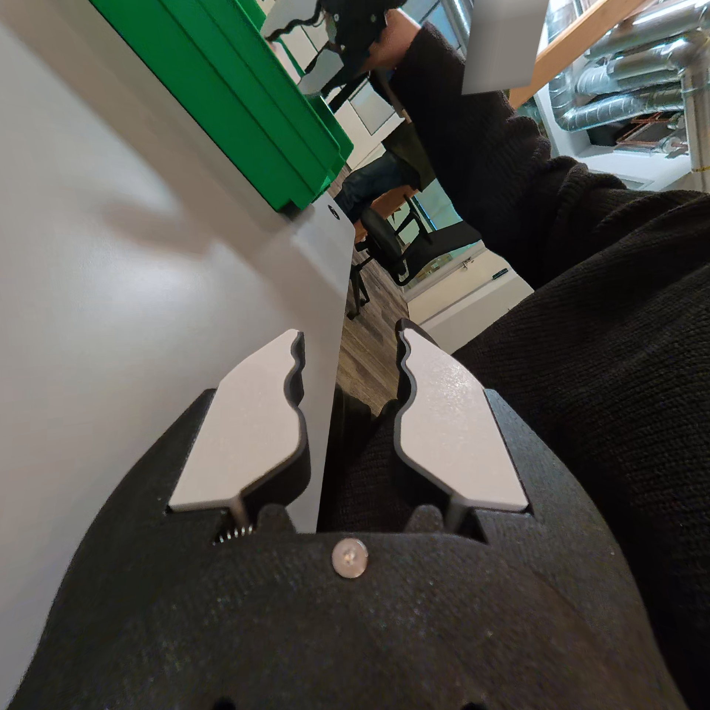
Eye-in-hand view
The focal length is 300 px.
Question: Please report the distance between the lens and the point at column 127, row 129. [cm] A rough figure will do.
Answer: ~22 cm

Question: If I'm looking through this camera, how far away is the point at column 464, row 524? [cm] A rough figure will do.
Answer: ~6 cm

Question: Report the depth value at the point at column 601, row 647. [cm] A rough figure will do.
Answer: ~4 cm

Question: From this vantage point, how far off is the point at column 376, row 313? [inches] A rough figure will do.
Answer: ~115 in

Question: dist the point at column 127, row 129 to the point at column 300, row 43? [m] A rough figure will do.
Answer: ~6.93 m

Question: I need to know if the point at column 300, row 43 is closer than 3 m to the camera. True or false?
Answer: false

